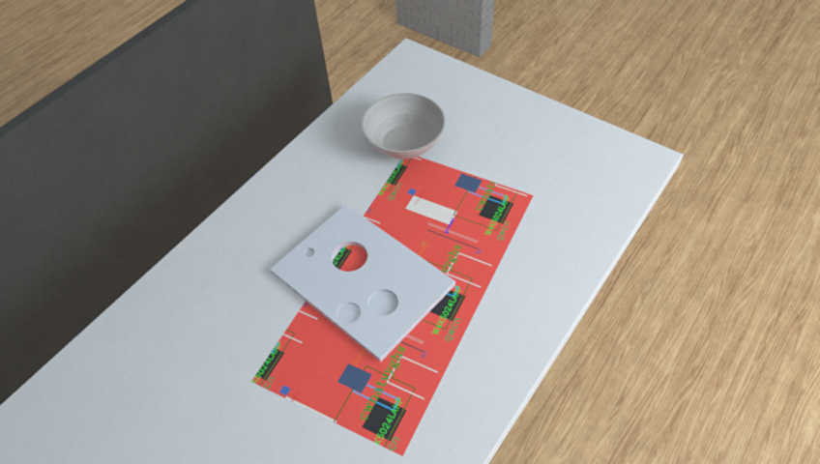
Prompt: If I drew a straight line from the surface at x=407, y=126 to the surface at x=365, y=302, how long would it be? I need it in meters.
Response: 0.347 m

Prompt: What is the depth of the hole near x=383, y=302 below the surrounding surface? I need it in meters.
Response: 0.007 m

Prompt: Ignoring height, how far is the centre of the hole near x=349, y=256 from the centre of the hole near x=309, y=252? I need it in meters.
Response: 0.060 m

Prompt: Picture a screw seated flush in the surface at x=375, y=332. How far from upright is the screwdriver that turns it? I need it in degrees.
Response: 0 deg

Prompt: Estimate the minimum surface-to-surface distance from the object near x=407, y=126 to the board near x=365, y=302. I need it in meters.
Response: 0.101 m

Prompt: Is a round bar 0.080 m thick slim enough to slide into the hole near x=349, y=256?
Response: no

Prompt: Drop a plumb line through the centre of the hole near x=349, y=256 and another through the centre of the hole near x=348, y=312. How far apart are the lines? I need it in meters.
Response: 0.093 m

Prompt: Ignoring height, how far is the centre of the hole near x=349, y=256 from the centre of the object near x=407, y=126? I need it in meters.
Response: 0.243 m

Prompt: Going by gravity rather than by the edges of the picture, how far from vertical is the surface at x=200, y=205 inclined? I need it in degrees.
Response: 0 deg

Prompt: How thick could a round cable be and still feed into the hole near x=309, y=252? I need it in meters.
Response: 0.016 m

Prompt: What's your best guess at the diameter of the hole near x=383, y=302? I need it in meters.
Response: 0.042 m

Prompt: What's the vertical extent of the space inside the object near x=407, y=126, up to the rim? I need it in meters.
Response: 0.046 m

